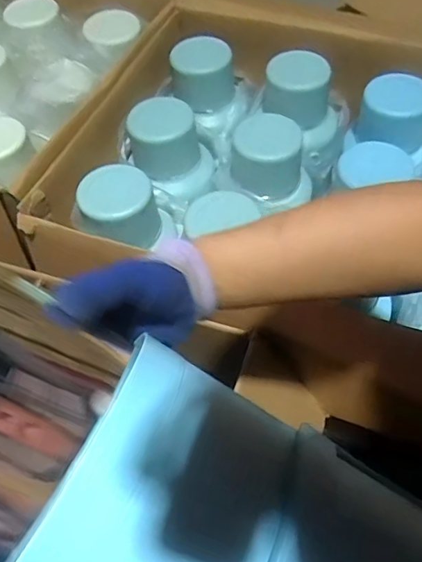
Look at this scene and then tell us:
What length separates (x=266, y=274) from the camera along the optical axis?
14.74 inches

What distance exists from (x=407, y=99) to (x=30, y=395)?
750 mm

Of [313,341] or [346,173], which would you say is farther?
[346,173]

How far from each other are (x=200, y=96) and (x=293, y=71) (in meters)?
0.164

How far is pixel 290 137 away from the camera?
790 millimetres

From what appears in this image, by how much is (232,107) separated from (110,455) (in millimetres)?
816

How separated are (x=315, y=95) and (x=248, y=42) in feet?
0.653

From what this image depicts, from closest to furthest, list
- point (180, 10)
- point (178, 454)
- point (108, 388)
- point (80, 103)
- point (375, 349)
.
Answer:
point (178, 454) → point (108, 388) → point (375, 349) → point (80, 103) → point (180, 10)

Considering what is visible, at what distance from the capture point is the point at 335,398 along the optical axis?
73.0 cm

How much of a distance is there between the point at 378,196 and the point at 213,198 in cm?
35.7

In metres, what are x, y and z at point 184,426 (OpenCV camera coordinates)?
(-0.012, 0.067, 0.249)

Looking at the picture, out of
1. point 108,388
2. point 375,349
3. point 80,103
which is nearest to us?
point 108,388

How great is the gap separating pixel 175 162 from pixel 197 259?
513mm

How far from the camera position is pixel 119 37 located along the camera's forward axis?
0.987 metres

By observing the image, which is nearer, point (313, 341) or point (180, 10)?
point (313, 341)

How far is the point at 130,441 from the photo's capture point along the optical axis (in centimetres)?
23.5

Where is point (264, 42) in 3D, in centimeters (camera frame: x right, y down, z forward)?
(9.6, -42.8, 96.5)

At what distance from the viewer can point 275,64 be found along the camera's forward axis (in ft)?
2.828

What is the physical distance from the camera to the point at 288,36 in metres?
0.928

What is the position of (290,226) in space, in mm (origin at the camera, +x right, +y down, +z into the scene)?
(56, -38, 376)

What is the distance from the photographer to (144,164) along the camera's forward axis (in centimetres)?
84.2

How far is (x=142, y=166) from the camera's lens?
0.845 meters

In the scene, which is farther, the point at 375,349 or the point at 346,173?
the point at 346,173
